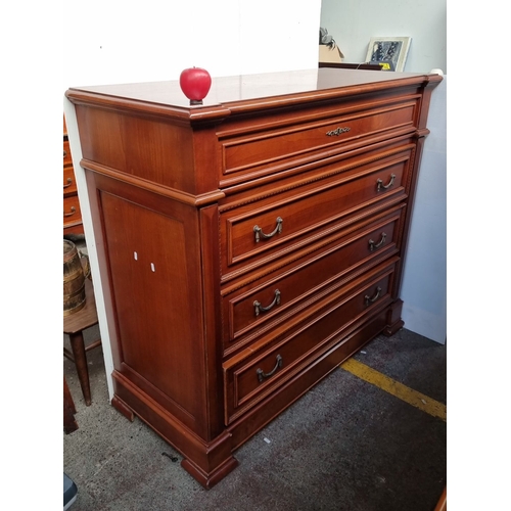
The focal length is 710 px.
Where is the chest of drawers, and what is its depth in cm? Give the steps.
Position in the image: (247, 240)
Endpoints: (158, 433), (327, 68)
Apparent span = √((327 − 158)² + (433 − 68)²) = 402 px
True span ≈ 128.8 cm
Depth = focal length × true span ÷ apparent span = 710 × 128.8 ÷ 402 = 227.5 cm
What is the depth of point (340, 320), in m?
2.722
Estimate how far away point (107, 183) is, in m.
2.214
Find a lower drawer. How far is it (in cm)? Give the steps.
Position in the image: (300, 341)
Endpoints: (225, 401), (395, 266)
Apparent span = √((395 − 225)² + (401 − 266)²) = 217 px
True span ≈ 76.9 cm
Depth = focal length × true span ÷ apparent span = 710 × 76.9 ÷ 217 = 251.6 cm
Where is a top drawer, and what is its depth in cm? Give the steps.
Position in the image: (310, 135)
Endpoints: (222, 157), (416, 110)
Apparent span = √((416 − 222)² + (157 − 110)²) = 200 px
True span ≈ 61.8 cm
Depth = focal length × true span ÷ apparent span = 710 × 61.8 ÷ 200 = 219.4 cm
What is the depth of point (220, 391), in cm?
223.6
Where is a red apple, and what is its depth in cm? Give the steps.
Position in the image: (195, 84)
Endpoints: (192, 67), (198, 103)
Apparent span = √((198 − 192)² + (103 − 67)²) = 36 px
True span ≈ 9.5 cm
Depth = focal length × true span ÷ apparent span = 710 × 9.5 ÷ 36 = 187.4 cm
